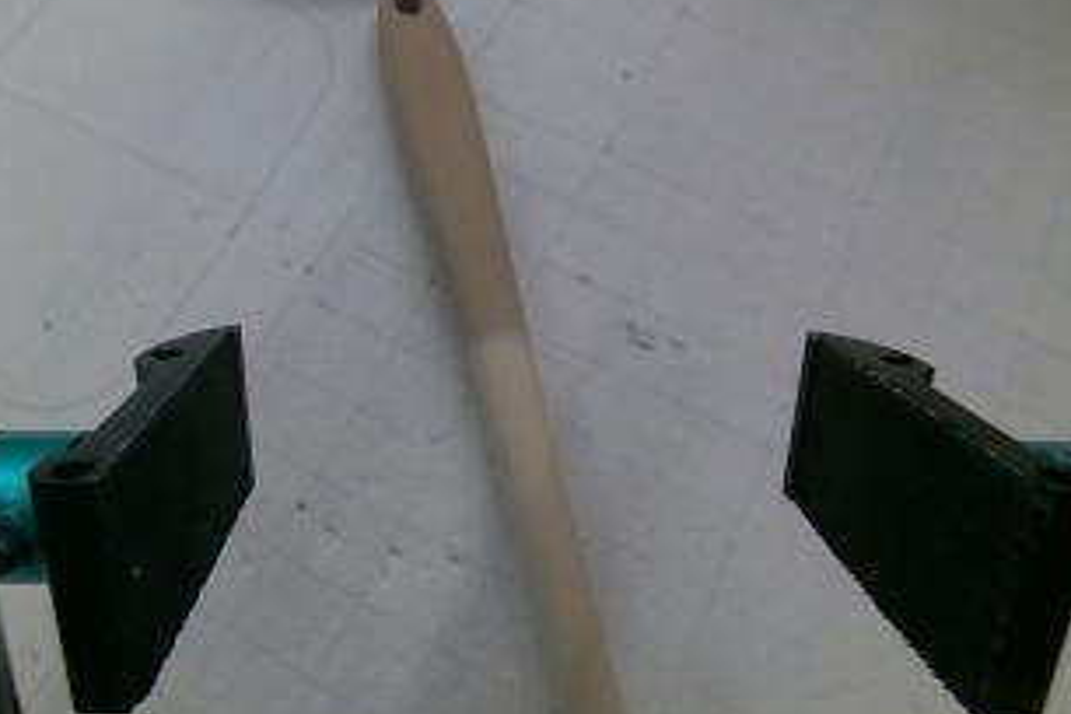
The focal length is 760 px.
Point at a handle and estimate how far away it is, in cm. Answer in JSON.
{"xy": [456, 180], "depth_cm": 19.6}
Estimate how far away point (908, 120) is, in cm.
21.9
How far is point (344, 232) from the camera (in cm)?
20.8
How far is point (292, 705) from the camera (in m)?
0.167
